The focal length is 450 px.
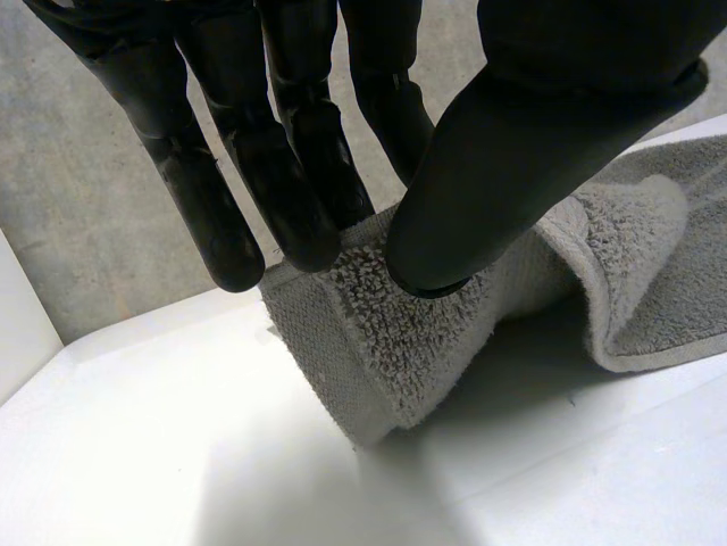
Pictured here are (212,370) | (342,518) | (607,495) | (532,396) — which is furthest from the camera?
(212,370)

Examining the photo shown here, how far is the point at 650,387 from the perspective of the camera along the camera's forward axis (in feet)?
0.632

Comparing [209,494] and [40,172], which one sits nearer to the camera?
[209,494]

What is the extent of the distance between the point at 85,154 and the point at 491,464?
2.059ft

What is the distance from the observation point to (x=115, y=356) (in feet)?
1.574

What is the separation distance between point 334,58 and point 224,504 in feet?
1.958

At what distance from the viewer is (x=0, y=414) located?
0.424 meters

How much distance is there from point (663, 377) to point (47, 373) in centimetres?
58.5

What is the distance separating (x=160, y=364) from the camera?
0.412 m

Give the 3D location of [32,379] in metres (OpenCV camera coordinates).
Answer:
(-0.378, 0.117, 0.502)

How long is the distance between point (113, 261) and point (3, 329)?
15.6 centimetres

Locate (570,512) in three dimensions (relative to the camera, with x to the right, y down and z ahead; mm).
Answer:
(69, 79, 148)

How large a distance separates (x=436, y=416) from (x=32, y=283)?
0.619m

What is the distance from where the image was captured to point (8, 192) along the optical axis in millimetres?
570

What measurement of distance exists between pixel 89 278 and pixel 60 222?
0.269ft

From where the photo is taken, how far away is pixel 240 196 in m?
0.641

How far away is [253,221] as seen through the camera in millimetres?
652

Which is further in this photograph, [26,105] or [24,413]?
[26,105]

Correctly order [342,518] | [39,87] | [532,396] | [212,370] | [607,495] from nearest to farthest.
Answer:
1. [607,495]
2. [342,518]
3. [532,396]
4. [212,370]
5. [39,87]

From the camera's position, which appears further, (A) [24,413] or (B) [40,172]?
(B) [40,172]

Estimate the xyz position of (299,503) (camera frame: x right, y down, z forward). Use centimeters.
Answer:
(-2.8, 9.9, 19.3)

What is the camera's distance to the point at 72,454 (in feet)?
0.989

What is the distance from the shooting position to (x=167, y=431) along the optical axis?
29.1 cm
